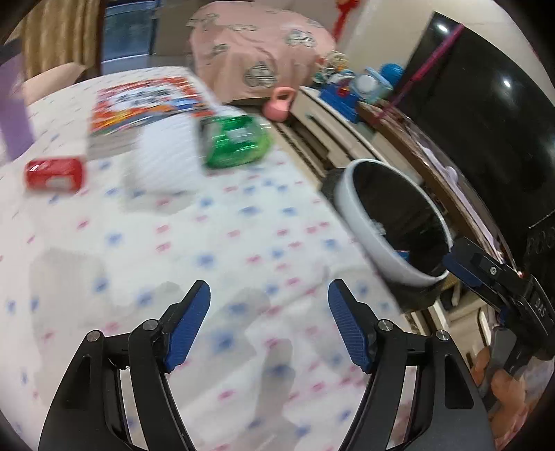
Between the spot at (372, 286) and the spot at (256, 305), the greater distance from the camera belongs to the spot at (372, 286).
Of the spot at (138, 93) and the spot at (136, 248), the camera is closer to the spot at (136, 248).
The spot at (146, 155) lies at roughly 15.1 centimetres from the camera.
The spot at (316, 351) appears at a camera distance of 14.1 centimetres.
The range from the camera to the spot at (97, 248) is 13.4 centimetres.
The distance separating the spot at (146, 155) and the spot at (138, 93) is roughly 19.2 centimetres.
